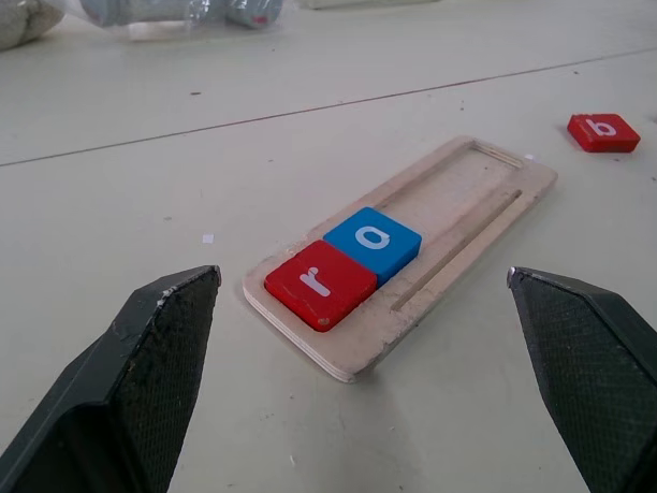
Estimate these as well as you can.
> The spot at (241, 118) farther than the spot at (517, 257) by?
64 mm
> Tell me the distance between the camera and the spot at (407, 150).
229 mm
> The spot at (59, 13) farther than the spot at (404, 274) by?
137 mm
